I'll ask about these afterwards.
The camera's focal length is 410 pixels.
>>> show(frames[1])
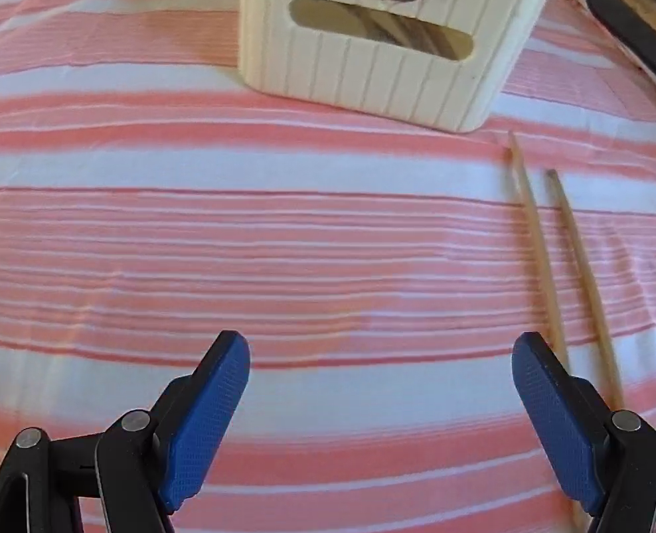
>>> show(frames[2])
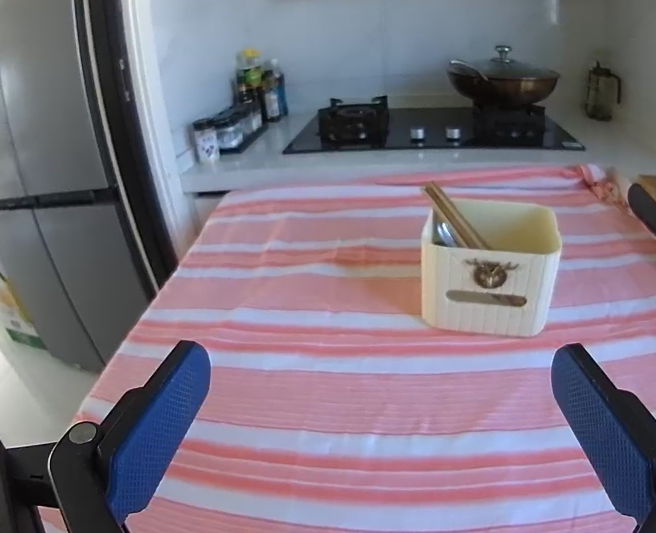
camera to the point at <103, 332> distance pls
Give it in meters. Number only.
1.284
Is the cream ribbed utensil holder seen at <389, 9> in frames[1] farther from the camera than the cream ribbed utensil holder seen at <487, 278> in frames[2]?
no
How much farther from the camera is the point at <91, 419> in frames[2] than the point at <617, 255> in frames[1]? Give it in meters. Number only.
0.229
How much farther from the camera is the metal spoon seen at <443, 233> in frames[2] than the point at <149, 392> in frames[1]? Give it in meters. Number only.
0.369
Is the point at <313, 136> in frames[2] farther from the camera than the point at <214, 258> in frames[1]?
yes
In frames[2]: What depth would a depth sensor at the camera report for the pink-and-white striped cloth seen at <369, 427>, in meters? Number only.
0.394
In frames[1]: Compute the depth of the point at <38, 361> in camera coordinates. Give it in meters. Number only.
0.132
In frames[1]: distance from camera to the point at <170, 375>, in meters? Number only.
0.140
